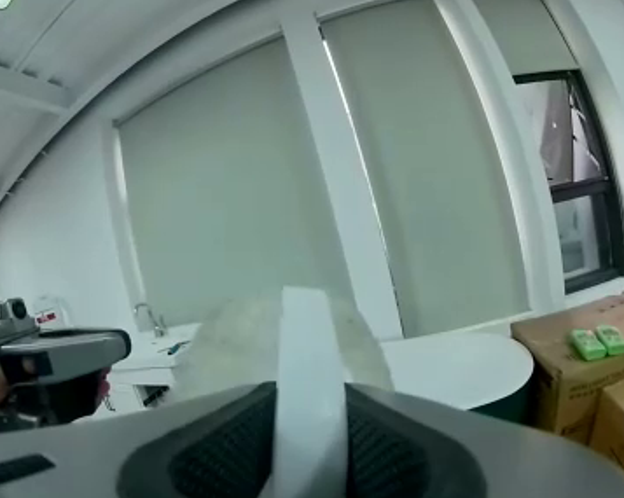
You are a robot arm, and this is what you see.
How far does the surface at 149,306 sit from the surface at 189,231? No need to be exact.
0.6 m
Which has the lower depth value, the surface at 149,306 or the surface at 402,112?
the surface at 402,112
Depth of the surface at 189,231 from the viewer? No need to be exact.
1.6 m
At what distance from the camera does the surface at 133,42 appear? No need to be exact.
1.3 m
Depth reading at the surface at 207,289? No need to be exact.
1.6 m
